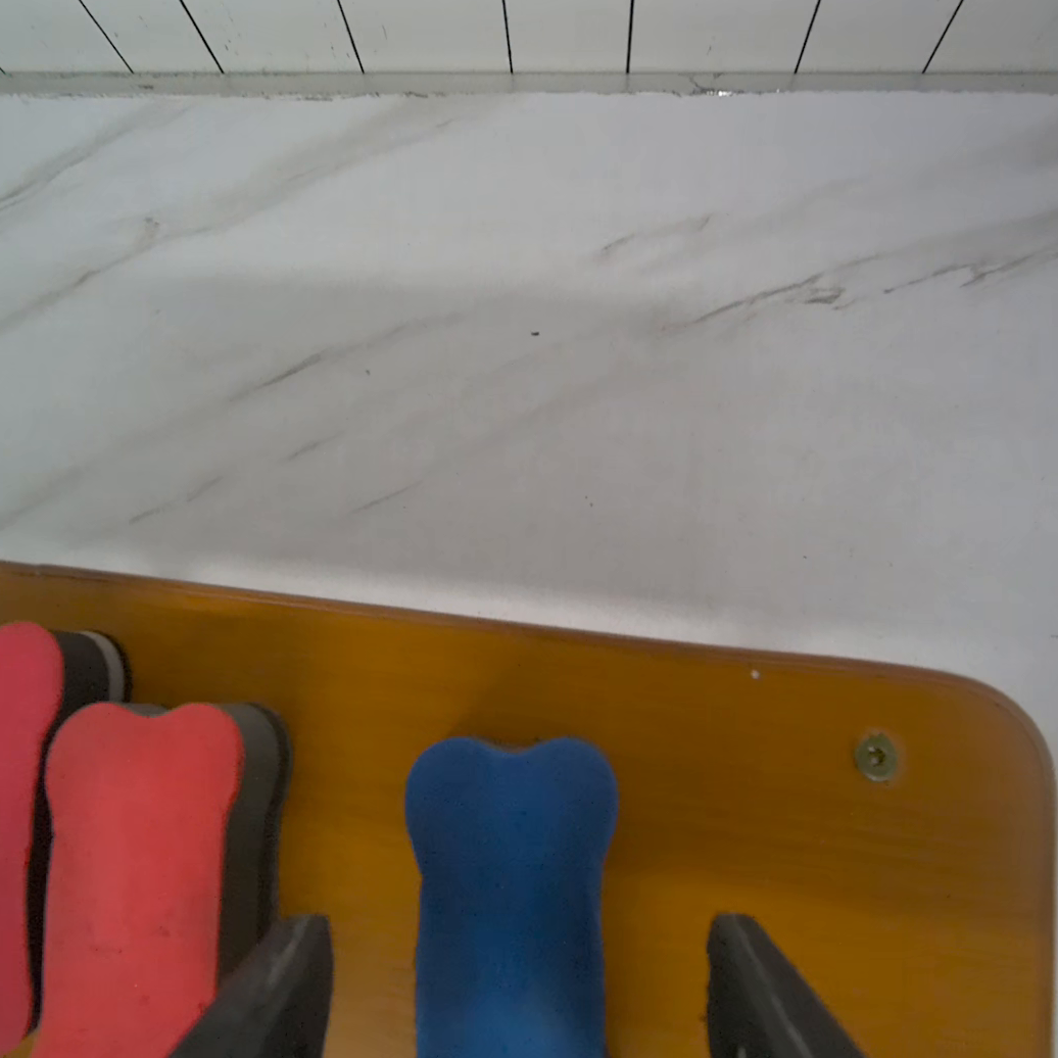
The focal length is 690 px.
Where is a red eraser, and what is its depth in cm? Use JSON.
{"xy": [144, 777], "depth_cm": 12.4}
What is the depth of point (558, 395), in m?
0.303
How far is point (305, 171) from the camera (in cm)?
33.7
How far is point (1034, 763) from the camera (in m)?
0.127
